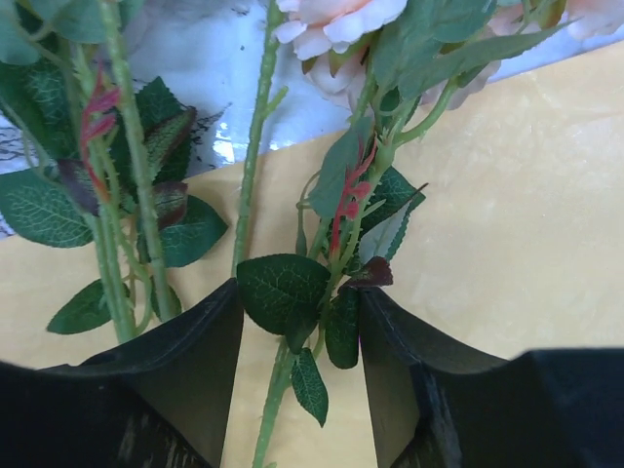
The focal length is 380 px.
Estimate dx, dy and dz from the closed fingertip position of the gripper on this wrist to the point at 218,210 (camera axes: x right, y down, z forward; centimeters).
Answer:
(-3.7, -3.1, 2.2)

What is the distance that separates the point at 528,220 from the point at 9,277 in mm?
246

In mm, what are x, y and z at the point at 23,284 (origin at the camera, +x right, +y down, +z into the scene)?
(-142, 23, 184)

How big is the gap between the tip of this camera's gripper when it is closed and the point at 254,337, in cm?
5.1

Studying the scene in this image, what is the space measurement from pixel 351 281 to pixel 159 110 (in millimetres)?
109

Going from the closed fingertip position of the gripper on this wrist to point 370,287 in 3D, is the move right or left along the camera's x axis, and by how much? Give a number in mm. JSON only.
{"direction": "right", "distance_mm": 25}

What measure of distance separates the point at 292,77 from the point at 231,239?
7.5cm

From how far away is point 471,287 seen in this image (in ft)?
0.579

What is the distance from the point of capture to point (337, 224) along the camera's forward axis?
13.3cm

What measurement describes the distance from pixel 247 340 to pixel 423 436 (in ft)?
0.439

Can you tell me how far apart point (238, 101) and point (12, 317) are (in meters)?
0.155

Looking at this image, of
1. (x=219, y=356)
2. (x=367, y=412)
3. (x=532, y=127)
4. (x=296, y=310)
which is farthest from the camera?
(x=367, y=412)

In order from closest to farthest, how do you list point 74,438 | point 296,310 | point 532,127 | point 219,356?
point 74,438
point 219,356
point 296,310
point 532,127

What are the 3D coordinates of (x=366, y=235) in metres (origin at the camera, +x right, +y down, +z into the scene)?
(0.019, 0.000, 0.141)

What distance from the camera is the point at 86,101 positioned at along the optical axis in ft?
0.423

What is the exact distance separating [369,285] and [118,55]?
0.109 m

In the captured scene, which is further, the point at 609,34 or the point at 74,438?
the point at 609,34

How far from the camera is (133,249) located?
0.158 m

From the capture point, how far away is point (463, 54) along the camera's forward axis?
103mm

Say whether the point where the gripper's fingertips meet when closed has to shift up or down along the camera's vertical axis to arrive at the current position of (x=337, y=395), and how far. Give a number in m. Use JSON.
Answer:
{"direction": "down", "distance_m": 0.060}

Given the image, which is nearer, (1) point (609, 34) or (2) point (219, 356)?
(2) point (219, 356)

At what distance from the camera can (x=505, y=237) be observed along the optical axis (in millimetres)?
171

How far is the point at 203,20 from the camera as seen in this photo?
6.22 inches

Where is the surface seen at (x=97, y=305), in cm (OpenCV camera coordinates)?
(-8.9, 2.8, 15.5)

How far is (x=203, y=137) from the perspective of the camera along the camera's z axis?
16.8cm

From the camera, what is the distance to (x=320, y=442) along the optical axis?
195 millimetres
